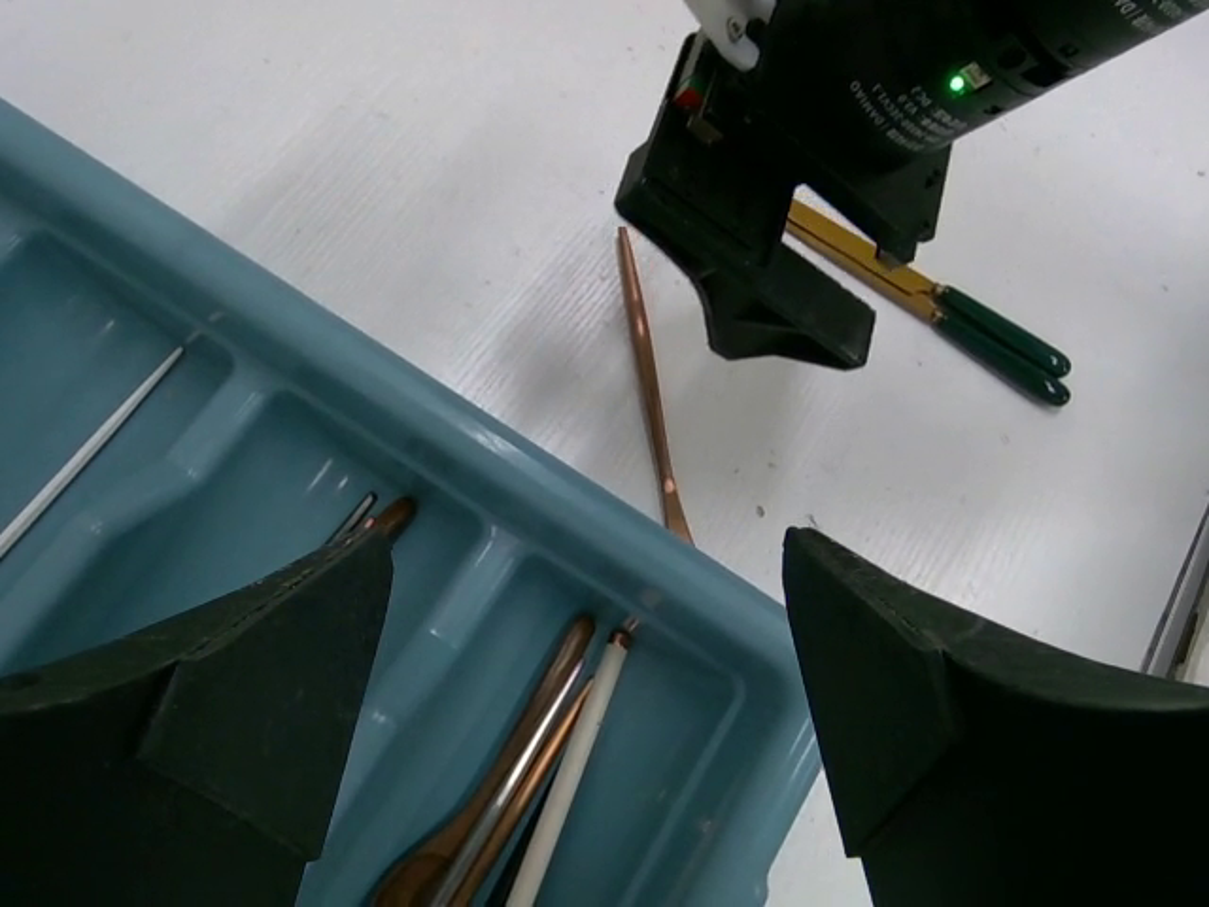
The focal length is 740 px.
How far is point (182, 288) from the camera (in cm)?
27.4
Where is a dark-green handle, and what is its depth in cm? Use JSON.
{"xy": [1051, 359], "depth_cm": 39.3}
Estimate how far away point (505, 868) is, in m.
0.301
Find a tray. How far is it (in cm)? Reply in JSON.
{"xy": [284, 416], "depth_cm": 30.3}
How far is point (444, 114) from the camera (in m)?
0.391
